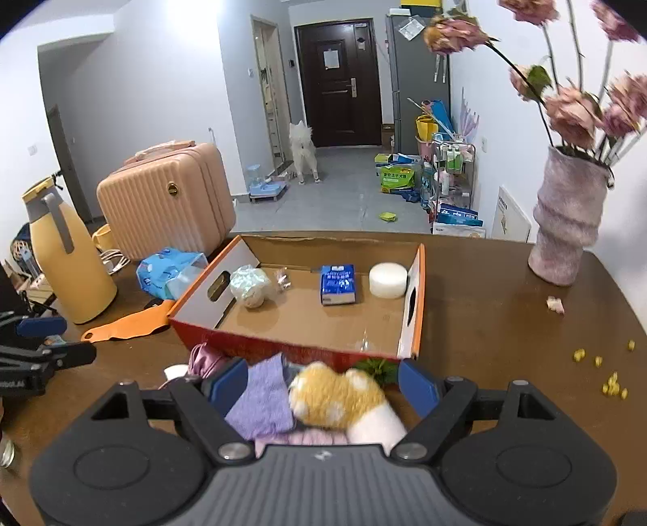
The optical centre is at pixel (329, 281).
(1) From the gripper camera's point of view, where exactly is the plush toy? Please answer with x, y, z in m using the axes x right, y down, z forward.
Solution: (0.023, 0.101, 0.264)
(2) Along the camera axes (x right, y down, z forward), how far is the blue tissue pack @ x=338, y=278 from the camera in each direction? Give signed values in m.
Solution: (0.022, -0.022, 0.473)
